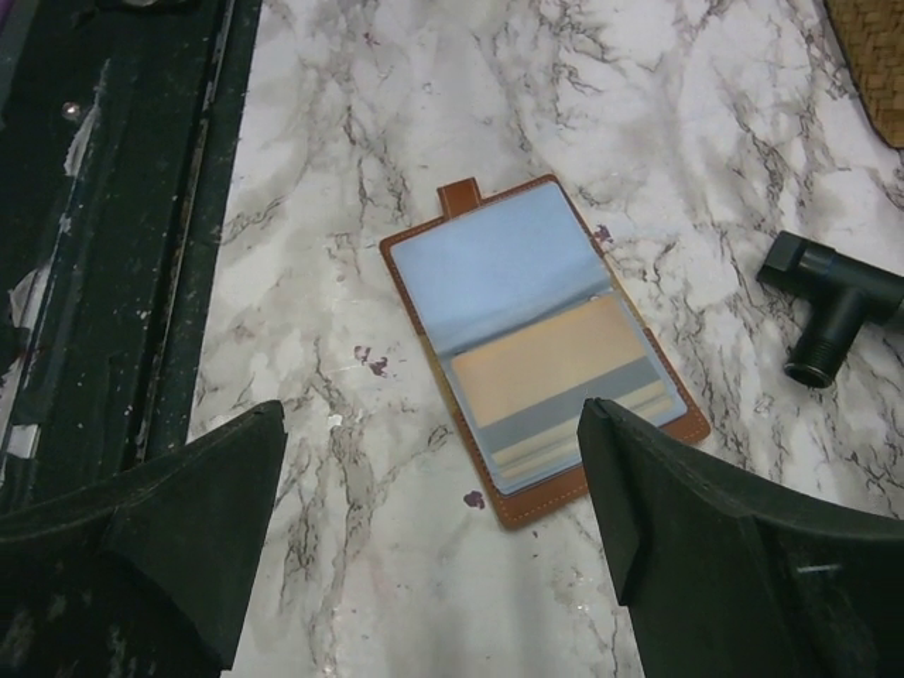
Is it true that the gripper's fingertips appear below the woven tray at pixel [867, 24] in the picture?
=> yes
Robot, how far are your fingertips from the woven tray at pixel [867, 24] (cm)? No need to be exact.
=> 34 cm
